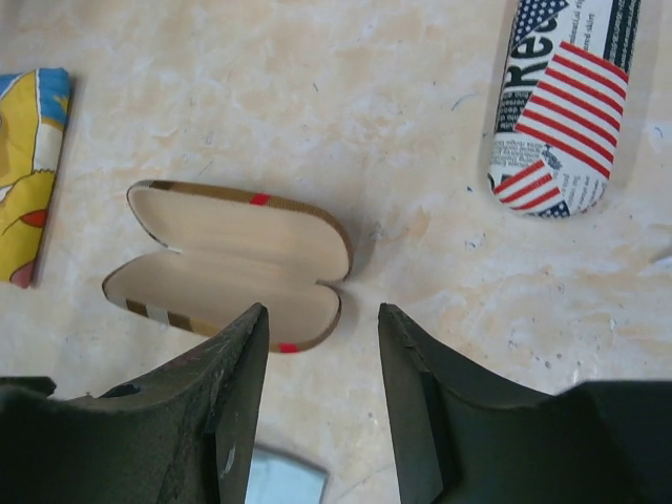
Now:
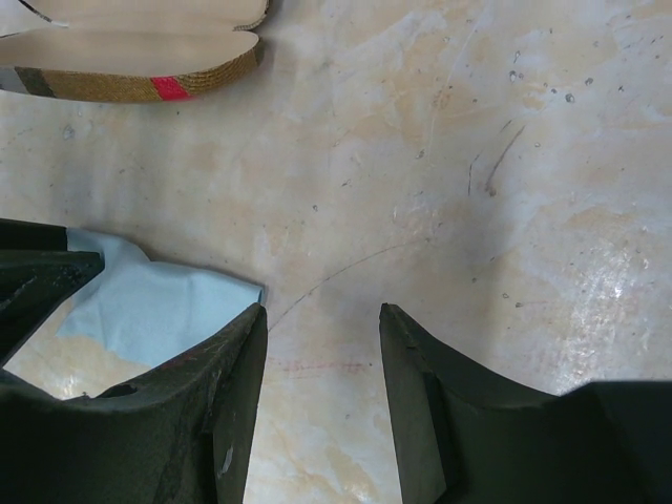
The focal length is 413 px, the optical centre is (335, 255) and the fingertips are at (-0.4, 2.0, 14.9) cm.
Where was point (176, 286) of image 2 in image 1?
[257, 469]
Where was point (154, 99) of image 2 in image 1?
[276, 351]
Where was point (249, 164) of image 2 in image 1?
[320, 376]
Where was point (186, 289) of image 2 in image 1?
[263, 472]
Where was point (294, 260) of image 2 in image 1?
[352, 453]
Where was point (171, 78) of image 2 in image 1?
[291, 343]
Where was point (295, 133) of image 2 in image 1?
[357, 359]
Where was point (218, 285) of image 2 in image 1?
[289, 469]
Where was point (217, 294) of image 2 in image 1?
[287, 476]
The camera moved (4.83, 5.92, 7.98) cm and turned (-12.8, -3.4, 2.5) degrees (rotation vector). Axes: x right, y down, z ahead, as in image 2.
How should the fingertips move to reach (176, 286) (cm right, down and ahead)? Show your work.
Match in image 1: (257, 469)
Lens distortion: small
Corrected for the turn = (257, 469) rotated by (12.8, 3.4, -2.5) degrees = (294, 364)
Parallax in x = 294 − 176 = 118 px
Pixels from centre = 294 − 335 = -41 px
Depth = (focal length × move right − pixels from centre × move ahead) ÷ parallax = (413 × 4.83 − (-41) × 7.98) ÷ 118 = (1994.79 − (-327.18)) ÷ 118 = 2321.97 ÷ 118 = 19.7 cm
Right of the camera = (x − centre x) × depth ÷ focal length = (176 − 335) × 19.7 ÷ 413 = -7.6 cm
Down from the camera = (y − centre y) × depth ÷ focal length = (286 − 255) × 19.7 ÷ 413 = 1.5 cm
Offset = (right, down, depth) − fingertips = (-7.6, 1.5, 19.7) − (-0.4, 2.0, 14.9) = (-7.2, -0.5, 4.8) cm
Between the fingers? no
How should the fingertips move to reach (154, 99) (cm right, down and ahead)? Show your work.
Match in image 1: (276, 351)
Lens distortion: small
Corrected for the turn = (276, 351) rotated by (12.8, 3.4, -2.5) degrees = (304, 259)
Parallax in y = 259 − 99 = 160 px
Pixels from centre = 259 − 255 = 4 px
Depth = (focal length × move down − pixels from centre × move ahead) ÷ parallax = (413 × 5.92 − 4 × 7.98) ÷ 160 = (2444.96 − 31.92) ÷ 160 = 2413.04 ÷ 160 = 15.1 cm
Right of the camera = (x − centre x) × depth ÷ focal length = (154 − 335) × 15.1 ÷ 413 = -6.6 cm
Down from the camera = (y − centre y) × depth ÷ focal length = (99 − 255) × 15.1 ÷ 413 = -5.7 cm
Offset = (right, down, depth) − fingertips = (-6.6, -5.7, 15.1) − (-0.4, 2.0, 14.9) = (-6.2, -7.7, 0.2) cm
Between the fingers? no
